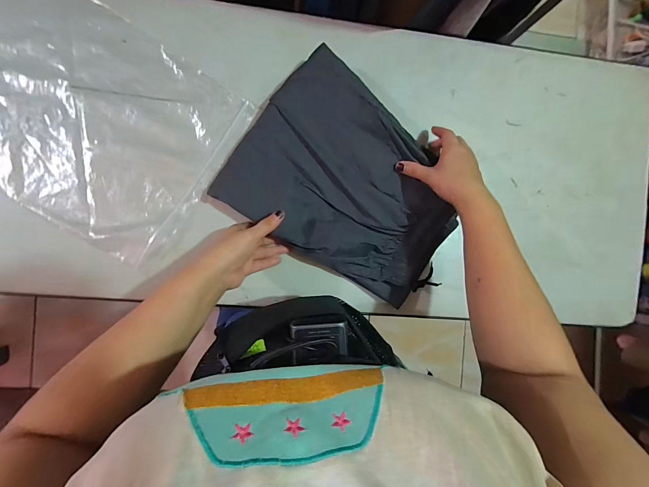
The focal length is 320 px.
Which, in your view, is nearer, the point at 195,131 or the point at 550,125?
the point at 195,131

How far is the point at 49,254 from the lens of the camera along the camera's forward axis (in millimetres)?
450

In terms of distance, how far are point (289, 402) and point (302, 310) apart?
0.188m

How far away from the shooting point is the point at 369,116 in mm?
440

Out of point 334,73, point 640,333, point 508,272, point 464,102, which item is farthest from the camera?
point 640,333

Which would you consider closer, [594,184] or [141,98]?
[141,98]

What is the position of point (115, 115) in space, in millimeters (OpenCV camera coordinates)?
(-297, -181, 451)

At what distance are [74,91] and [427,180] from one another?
506 millimetres

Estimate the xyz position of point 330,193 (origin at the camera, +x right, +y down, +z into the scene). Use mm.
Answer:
(8, -72, 458)

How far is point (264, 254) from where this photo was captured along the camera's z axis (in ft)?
1.494

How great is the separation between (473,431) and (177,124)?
19.46 inches

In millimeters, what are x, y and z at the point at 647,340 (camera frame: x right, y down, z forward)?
(1040, 311, 1021)

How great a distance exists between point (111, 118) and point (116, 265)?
0.209 metres

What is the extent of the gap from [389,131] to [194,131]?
11.07 inches

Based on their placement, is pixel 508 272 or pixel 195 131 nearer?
pixel 508 272

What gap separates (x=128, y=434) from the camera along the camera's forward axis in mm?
187

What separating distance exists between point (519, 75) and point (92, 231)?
2.278 ft

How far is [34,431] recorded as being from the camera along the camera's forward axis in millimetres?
244

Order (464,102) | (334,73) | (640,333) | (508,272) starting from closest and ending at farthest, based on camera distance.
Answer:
(508,272), (334,73), (464,102), (640,333)

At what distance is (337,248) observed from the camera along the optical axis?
452mm

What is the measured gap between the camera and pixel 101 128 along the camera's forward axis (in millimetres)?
451

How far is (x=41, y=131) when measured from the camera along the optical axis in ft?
1.452

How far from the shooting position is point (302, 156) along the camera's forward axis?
44.8 centimetres
